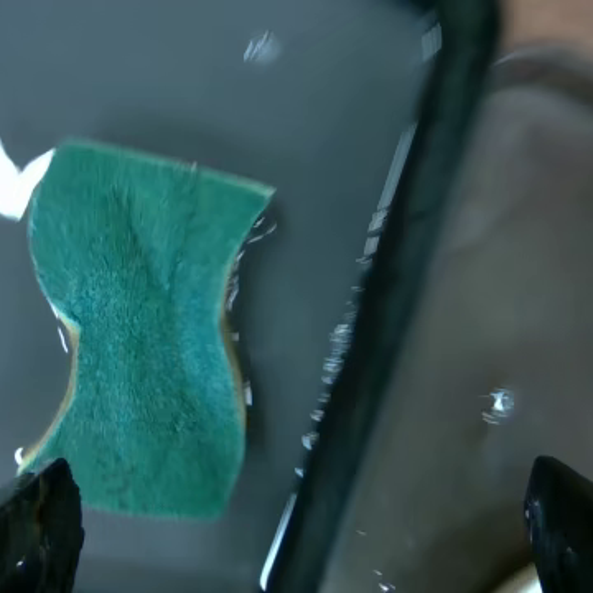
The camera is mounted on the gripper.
Determine whether the green sponge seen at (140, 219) is positioned to the right of the gripper in the frame. No.
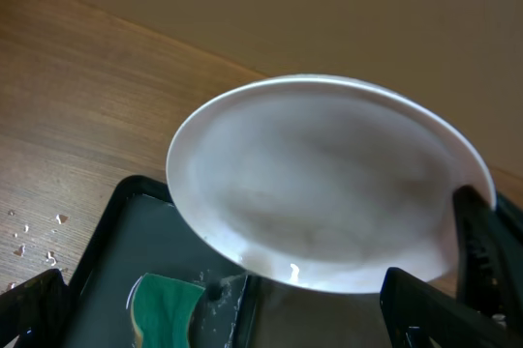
Determine whether the green sponge is positioned to the right of the gripper in the frame. No.
